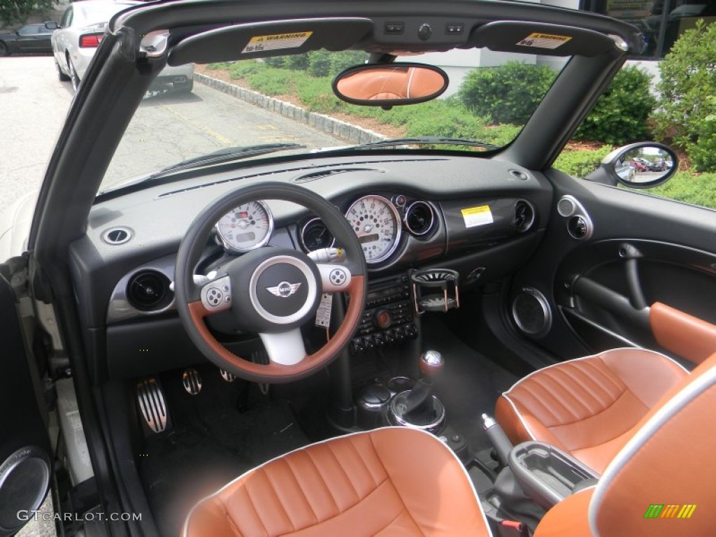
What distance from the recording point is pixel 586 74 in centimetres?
223

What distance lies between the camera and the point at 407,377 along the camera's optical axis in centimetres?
277

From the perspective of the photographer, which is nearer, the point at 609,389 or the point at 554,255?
the point at 609,389

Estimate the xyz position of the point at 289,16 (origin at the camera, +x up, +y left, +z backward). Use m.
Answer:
(0.54, 0.15, -1.24)

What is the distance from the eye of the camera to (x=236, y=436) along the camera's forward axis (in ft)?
8.84

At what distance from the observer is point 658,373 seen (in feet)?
7.09

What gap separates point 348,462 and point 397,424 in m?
0.63

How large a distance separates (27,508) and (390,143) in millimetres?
1937

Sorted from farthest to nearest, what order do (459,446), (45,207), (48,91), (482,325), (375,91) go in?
1. (48,91)
2. (482,325)
3. (459,446)
4. (375,91)
5. (45,207)

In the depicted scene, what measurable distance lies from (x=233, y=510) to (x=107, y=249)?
0.89m

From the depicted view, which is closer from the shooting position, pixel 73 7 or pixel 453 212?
pixel 453 212

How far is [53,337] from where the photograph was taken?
79.2 inches

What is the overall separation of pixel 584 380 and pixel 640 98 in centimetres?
498

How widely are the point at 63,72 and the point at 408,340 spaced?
917 cm

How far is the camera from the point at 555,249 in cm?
280

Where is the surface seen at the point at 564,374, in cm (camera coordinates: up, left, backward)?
(-41, -79, -220)

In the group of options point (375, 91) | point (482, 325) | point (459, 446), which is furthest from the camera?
point (482, 325)

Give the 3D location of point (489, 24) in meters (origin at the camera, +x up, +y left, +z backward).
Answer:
(0.61, -0.33, -1.43)

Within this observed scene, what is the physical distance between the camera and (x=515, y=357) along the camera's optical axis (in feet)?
9.91

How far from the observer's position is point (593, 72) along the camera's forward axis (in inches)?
86.7

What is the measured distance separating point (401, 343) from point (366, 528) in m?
1.33

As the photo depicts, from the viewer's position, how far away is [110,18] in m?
1.18

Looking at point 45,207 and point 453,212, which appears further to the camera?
point 453,212
